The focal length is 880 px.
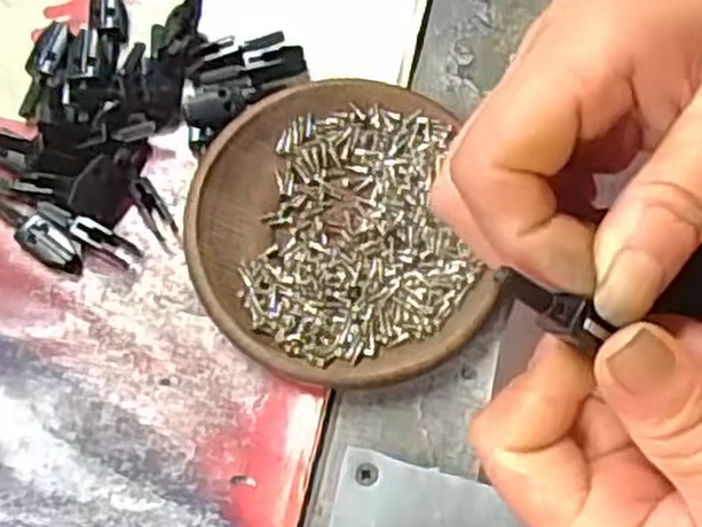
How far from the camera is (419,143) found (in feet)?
1.09

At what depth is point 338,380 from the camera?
0.30m

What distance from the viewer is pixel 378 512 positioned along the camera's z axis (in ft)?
0.97

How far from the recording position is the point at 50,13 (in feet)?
1.22

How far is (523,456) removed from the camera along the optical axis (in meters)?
0.21

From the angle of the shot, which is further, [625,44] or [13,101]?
[13,101]

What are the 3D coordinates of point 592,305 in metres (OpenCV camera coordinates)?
(0.054, 0.009, 0.196)

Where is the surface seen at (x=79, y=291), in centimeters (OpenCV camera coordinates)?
(-10.1, 1.0, 33.1)

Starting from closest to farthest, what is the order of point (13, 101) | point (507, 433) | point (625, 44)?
point (625, 44), point (507, 433), point (13, 101)

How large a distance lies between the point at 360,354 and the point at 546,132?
5.44 inches

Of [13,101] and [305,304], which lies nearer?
[305,304]

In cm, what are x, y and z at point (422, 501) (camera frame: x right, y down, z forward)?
(2.4, 8.0, 29.8)

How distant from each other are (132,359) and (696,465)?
0.20 meters

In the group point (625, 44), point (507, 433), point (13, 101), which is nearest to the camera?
point (625, 44)

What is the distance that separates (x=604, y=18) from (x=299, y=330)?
160mm

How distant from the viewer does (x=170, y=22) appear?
0.36 m

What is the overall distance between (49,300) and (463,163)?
0.19 metres

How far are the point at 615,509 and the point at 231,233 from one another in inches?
6.79

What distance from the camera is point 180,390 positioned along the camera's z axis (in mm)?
319

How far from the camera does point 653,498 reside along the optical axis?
210 millimetres

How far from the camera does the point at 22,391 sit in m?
0.32

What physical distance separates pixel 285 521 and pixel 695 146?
7.36 inches

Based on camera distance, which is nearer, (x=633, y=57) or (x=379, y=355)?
(x=633, y=57)
